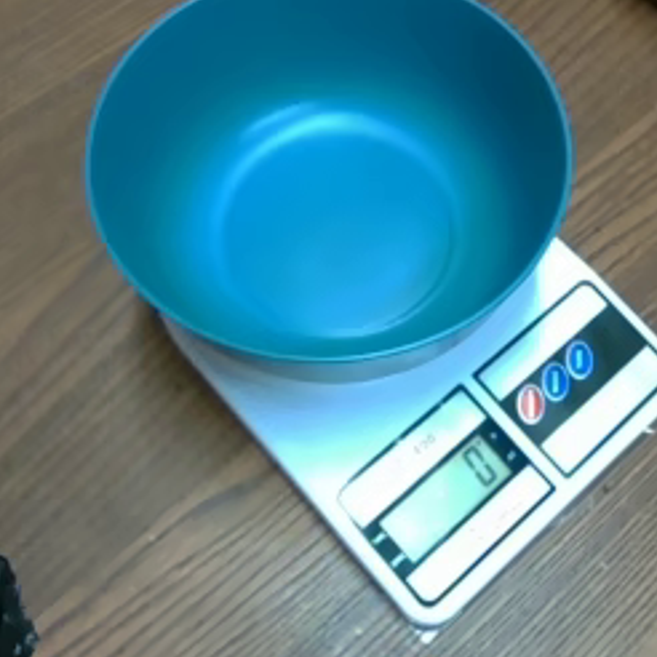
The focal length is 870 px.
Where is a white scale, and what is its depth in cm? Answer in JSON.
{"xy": [439, 455], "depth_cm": 33.8}
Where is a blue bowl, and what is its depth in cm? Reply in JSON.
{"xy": [332, 137], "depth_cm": 37.5}
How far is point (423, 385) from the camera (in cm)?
34.8
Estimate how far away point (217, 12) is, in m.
0.331
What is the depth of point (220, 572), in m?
0.332
